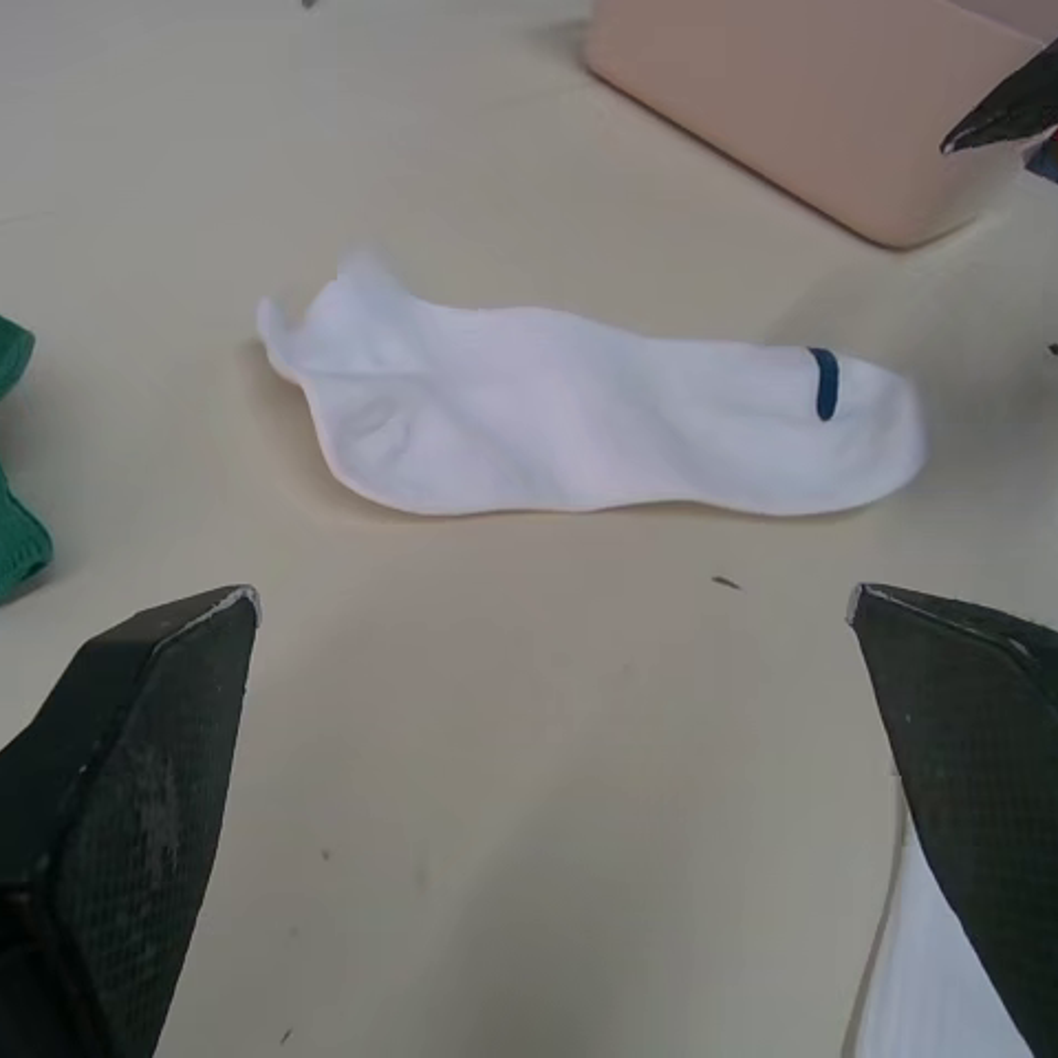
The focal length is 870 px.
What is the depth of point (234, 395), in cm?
22.7
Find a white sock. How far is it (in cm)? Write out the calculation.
Location: (446, 408)
Edge pixels: (273, 360), (894, 489)
Span in pixels = √((894 − 273)² + (489 − 360)²) = 634 px
True span ≈ 19.5 cm
Depth = focal length × true span / span in pixels = 870 × 19.5 / 634 = 26.8 cm
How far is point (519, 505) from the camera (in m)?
0.227
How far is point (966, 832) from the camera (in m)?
0.078
